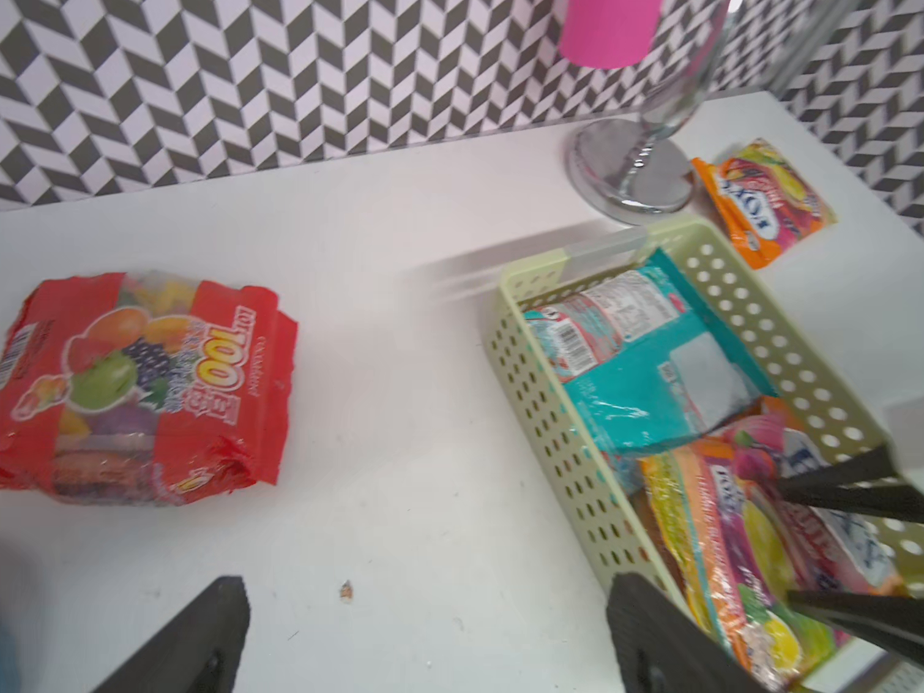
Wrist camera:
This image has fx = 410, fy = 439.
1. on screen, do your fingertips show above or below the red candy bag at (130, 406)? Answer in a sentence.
In the shot, the fingertips are below the red candy bag at (130, 406).
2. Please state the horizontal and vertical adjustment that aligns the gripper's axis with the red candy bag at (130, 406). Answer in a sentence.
It's 6.6 inches left and 2.2 inches down in the gripper's frame.
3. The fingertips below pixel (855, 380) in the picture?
Yes.
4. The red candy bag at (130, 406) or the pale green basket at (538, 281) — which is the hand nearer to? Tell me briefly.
Looks like the red candy bag.
